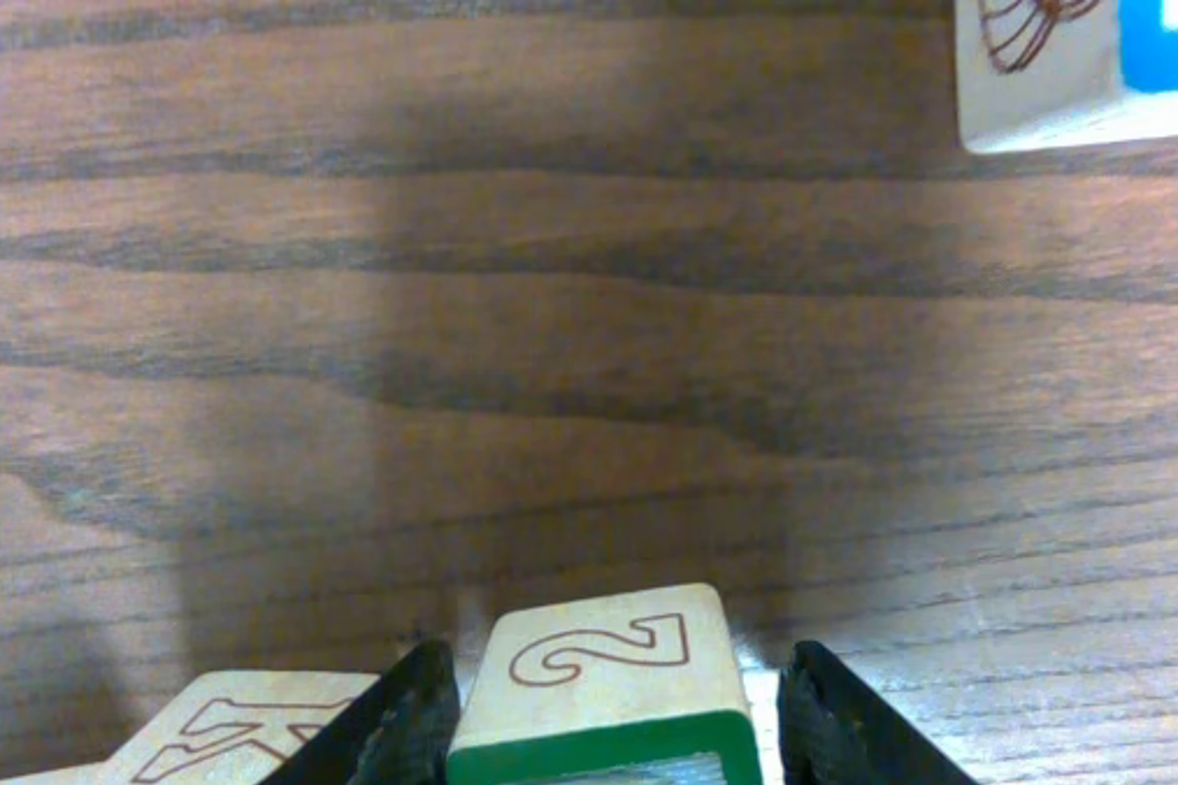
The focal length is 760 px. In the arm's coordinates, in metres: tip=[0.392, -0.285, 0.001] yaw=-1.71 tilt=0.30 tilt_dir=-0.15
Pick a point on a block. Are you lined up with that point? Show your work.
Block: pixel (602, 744)
Going straight down, the gripper lands at: (605, 685)
Gap right in the picture ≈ -0.001 m
Gap up in the picture ≈ 0.006 m (measured in the arm's xy plane; from this camera angle, the point appears below the landing spot)
Picture right, in the arm's axes = (cos(yaw), sin(yaw)) = (cos(-1.71), sin(-1.71)) = (-0.139, -0.990)
Picture up, in the arm's axes = (-sin(yaw), cos(yaw)) = (0.990, -0.139)
Move = gap right × picture right + gap up × picture up = -0.001 × (-0.139, -0.990) + 0.006 × (0.990, -0.139) = (0.006, 0.000) m
Goal = tip + move = (0.392, -0.285) + (0.006, 0.000) = (0.398, -0.285) m
Length of the move = √(0.006² + 0.000²) = 0.006 m
Lined up (within 0.02 m)? 0.006 < 0.02, so yes
